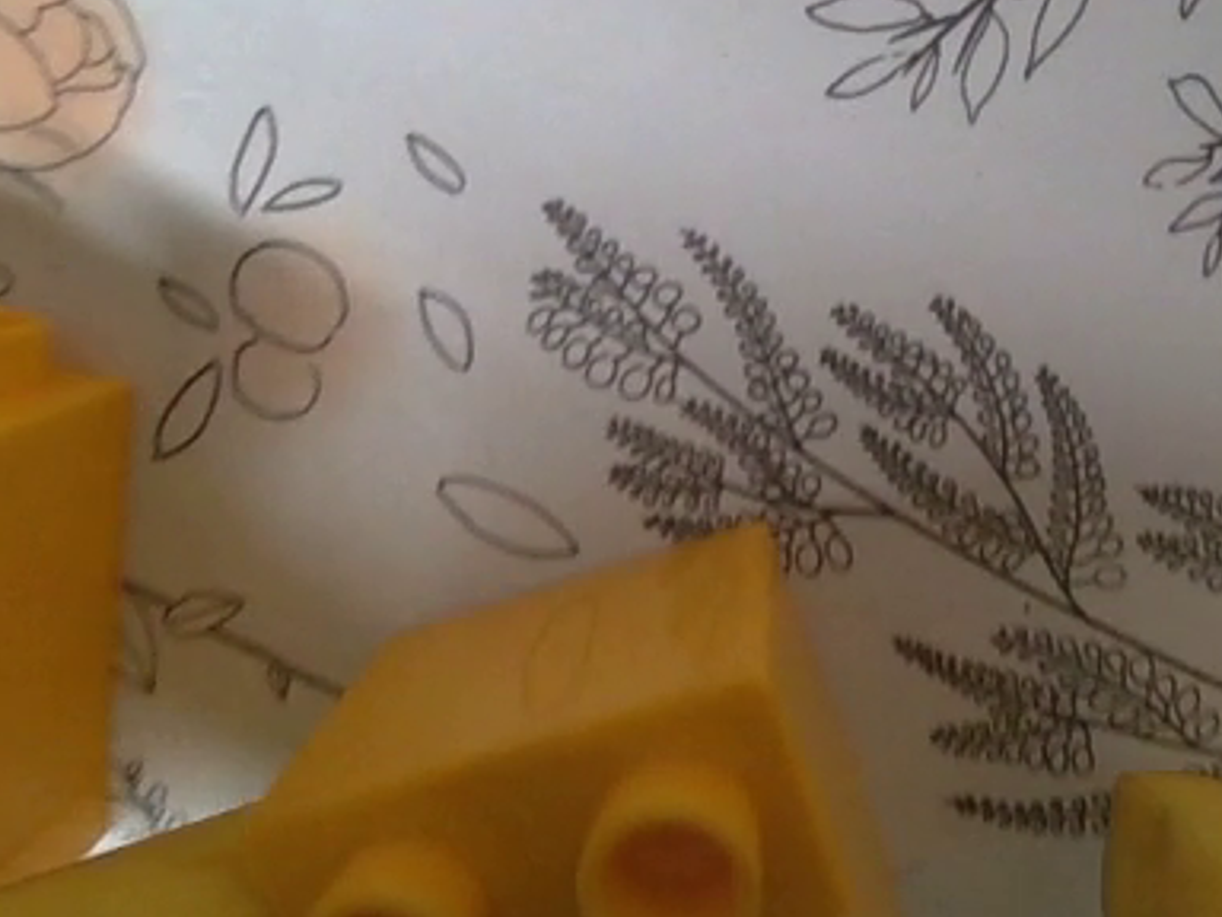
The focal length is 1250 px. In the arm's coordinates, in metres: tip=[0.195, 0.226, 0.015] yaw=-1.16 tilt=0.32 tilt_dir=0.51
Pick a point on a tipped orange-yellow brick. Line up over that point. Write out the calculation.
Tipped orange-yellow brick: at (574, 823)
Going straight down, the gripper lands at: (754, 835)
Error right in the image ≈ -0.009 m
Error up in the image ≈ 0.015 m
Image right, in the arm's axes = (cos(yaw), sin(yaw)) = (cos(-1.16), sin(-1.16)) = (0.399, -0.917)
Image up, in the arm's axes = (-sin(yaw), cos(yaw)) = (0.917, 0.399)
Move = error right * image right + error up * image up = -0.009 * (0.399, -0.917) + 0.015 * (0.917, 0.399) = (0.010, 0.014) m
Target = tip + move = (0.195, 0.226) + (0.010, 0.014) = (0.205, 0.240) m
Distance to move = sqrt(0.010^2 + 0.014^2) = 0.017 m
Lined up already (within 0.02 m)? 0.017 < 0.02, so yes
